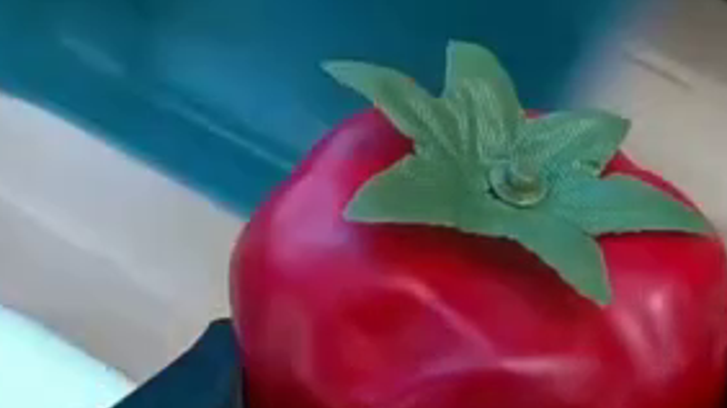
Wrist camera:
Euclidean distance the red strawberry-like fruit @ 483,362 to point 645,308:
1.8 cm
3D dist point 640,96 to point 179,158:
15.9 cm
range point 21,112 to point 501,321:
30.8 cm
